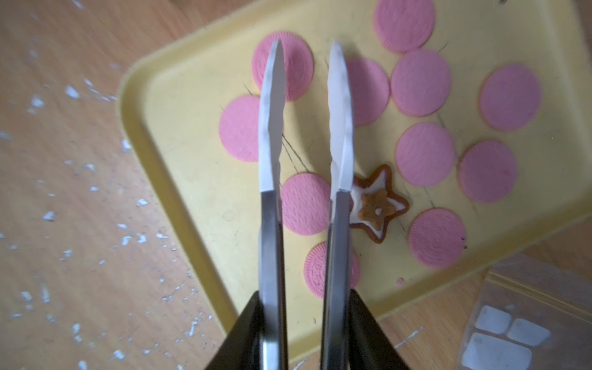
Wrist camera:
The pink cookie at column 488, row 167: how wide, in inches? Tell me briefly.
roughly 1.8 inches
